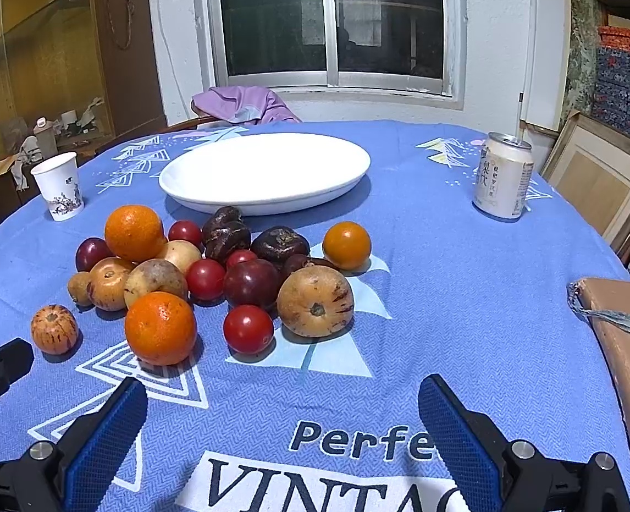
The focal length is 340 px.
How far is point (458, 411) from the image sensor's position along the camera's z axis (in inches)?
3.27

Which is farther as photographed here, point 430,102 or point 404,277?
point 430,102

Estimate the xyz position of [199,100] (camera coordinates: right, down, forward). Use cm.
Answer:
(-43.9, -62.6, 118.6)

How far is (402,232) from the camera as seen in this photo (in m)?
0.326

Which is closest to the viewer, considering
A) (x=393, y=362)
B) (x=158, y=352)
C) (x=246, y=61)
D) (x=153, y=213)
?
(x=158, y=352)

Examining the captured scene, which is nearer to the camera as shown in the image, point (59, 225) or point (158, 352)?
point (158, 352)

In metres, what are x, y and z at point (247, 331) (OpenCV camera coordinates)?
(-0.039, 0.044, 0.191)

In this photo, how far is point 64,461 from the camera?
2.02 inches

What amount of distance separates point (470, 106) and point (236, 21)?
45.84 inches

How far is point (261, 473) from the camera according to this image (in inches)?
5.31

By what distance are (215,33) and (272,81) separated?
388 millimetres

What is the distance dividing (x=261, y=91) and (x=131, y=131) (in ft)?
1.889

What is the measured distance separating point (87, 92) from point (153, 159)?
0.941 m

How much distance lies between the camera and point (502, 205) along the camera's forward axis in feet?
1.121

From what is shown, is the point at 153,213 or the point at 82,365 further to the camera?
the point at 153,213

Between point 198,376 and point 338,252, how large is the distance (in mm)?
137

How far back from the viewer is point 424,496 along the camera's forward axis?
121mm

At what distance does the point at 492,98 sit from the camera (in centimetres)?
126.2

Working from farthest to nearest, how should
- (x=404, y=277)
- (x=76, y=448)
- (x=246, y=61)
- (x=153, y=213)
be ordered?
(x=246, y=61)
(x=404, y=277)
(x=153, y=213)
(x=76, y=448)

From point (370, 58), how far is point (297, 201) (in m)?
1.404

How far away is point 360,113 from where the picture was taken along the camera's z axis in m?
1.417

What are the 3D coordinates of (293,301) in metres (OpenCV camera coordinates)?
(-0.013, 0.027, 0.200)

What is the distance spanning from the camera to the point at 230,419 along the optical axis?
16.3 cm
